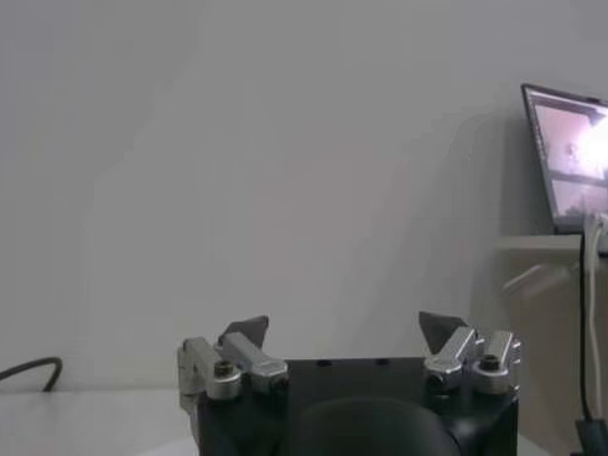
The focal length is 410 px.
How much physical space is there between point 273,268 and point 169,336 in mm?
171

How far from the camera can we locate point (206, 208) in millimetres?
592

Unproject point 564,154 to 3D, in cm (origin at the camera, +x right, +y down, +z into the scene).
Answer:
(43.8, -12.4, 65.4)

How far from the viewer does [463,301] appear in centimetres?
67.5

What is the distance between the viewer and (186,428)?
42.9cm

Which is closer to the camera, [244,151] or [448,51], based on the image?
[244,151]

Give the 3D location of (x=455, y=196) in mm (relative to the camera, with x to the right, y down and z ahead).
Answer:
(258, -54, 679)

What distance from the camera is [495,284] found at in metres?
0.692

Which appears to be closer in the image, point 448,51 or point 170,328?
point 170,328

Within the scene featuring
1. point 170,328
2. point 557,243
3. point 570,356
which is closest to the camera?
point 557,243

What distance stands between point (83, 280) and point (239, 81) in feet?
1.144

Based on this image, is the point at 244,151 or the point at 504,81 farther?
the point at 504,81

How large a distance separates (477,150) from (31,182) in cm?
67.2

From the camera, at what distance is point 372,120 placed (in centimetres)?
65.0

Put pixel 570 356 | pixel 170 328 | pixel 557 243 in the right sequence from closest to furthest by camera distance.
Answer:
pixel 557 243 < pixel 170 328 < pixel 570 356

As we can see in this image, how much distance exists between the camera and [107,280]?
1.847 ft

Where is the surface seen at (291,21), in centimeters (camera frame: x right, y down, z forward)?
(-1.8, -31.3, 62.6)

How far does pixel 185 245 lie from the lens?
0.584 meters

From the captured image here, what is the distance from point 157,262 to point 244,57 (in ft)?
1.047

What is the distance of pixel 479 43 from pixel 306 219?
0.442 m

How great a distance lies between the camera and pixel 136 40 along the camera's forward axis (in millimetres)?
578

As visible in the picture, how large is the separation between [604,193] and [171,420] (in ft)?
2.396

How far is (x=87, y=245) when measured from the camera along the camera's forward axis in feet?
1.837
